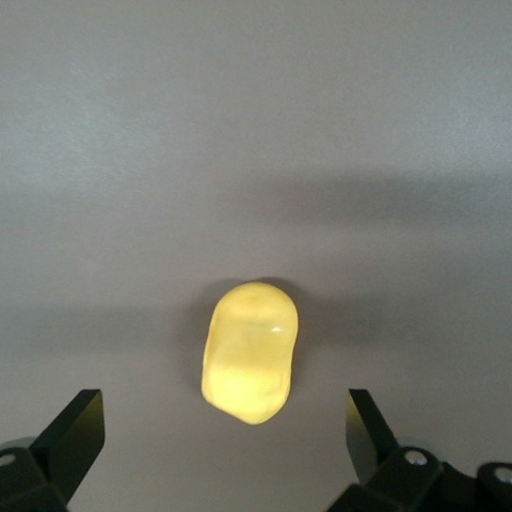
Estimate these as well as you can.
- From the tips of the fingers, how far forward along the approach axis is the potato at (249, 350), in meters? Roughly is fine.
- 0.08 meters in the pointing direction.
